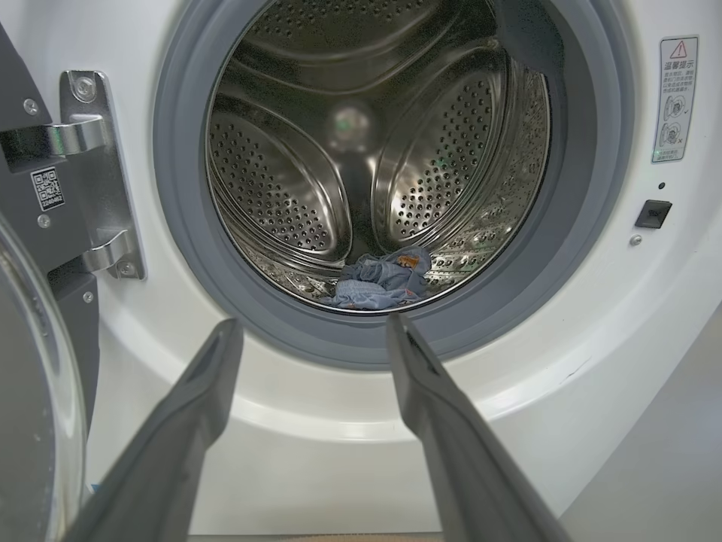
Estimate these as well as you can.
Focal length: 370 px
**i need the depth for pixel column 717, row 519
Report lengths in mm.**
~563 mm.

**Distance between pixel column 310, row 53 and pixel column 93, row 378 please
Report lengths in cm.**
~46.1 cm.

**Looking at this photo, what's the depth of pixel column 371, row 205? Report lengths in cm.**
~64.2 cm.

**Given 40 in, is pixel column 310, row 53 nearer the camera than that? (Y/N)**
Y.

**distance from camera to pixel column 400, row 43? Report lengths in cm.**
~49.1 cm.

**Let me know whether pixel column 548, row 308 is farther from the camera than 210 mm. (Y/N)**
Y.

